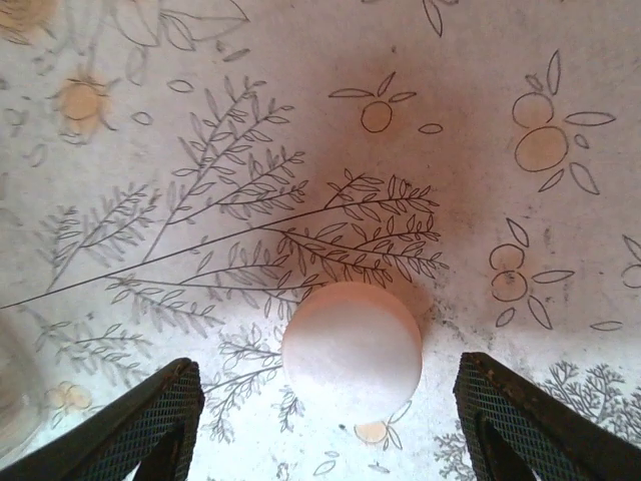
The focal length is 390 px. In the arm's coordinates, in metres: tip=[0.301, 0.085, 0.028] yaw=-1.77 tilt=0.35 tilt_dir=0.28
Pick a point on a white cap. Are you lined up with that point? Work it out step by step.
White cap: at (351, 346)
Going straight down, the gripper lands at: (333, 364)
Offset right in the picture ~ 0.004 m
Offset up in the picture ~ 0.005 m
Picture right, in the arm's axes = (cos(yaw), sin(yaw)) = (cos(-1.77), sin(-1.77)) = (-0.198, -0.980)
Picture up, in the arm's axes = (-sin(yaw), cos(yaw)) = (0.980, -0.198)
Move = offset right * picture right + offset up * picture up = 0.004 * (-0.198, -0.980) + 0.005 * (0.980, -0.198) = (0.004, -0.005) m
Goal = tip + move = (0.301, 0.085) + (0.004, -0.005) = (0.305, 0.080) m
Length of the move = sqrt(0.004**2 + (-0.005)**2) = 0.006 m
Lined up (within 0.02 m)? 0.006 < 0.02, so yes
